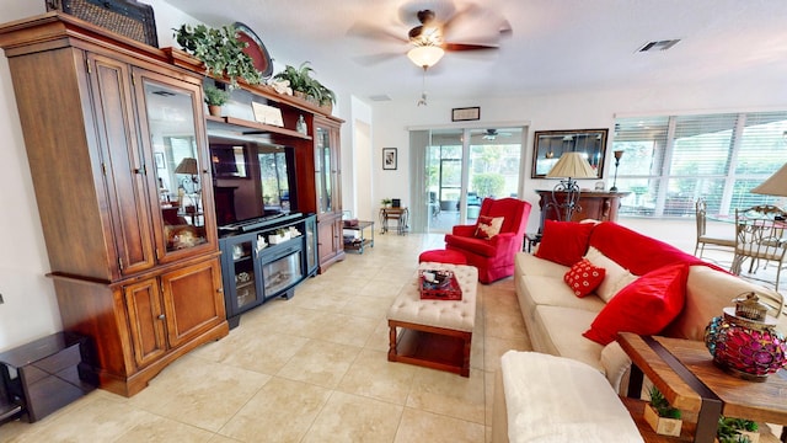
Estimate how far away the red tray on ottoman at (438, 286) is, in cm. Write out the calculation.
Endpoints: (418, 289), (461, 289)
Actual size ≈ 33.1 cm
Size in the image = 461 - 418 = 43 px
Focal length ≈ 290 px
Distance = focal length * actual size / size in the image = 290 * 33.1 / 43 = 223.2 cm
